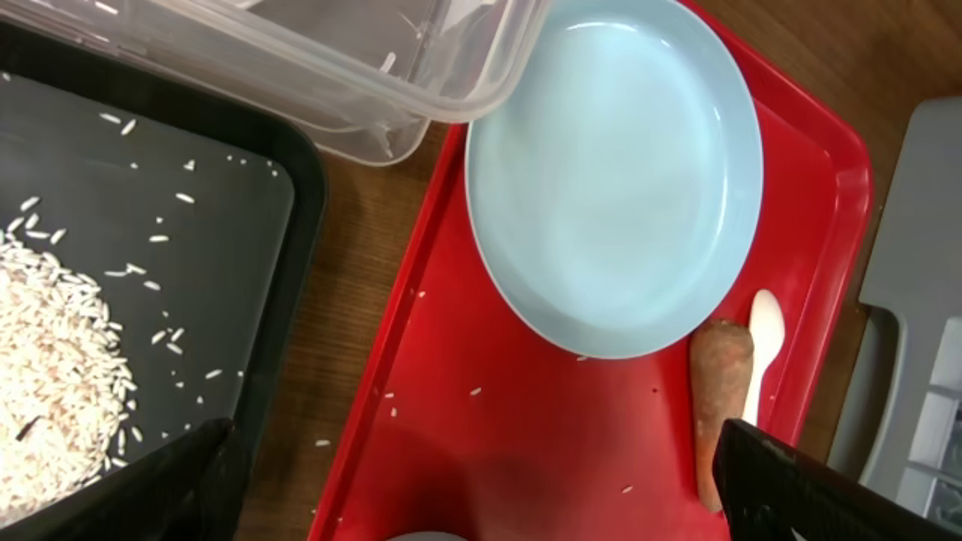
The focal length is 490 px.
Turning the image 90 degrees counterclockwise, in which half would the white spoon seen at (764, 331) land, top or bottom? Top.
A robot ignoring depth compares the image sizes of the carrot seen at (722, 406) and the rice seen at (44, 361). Would it underestimate or overestimate the true size of the carrot seen at (722, 406) relative to the rice seen at (44, 361)? Underestimate.
Which half of the picture would contain the white spoon seen at (764, 331), right or left, after a flip that keeps the top and bottom edges where they are? Left.
If the image were mirrored left to right before planning, on which side, left or right, would the carrot seen at (722, 406) appear? Left.
Judged from the camera's view, is the sentence 'the carrot seen at (722, 406) is not on the gripper's left' false or true? True.
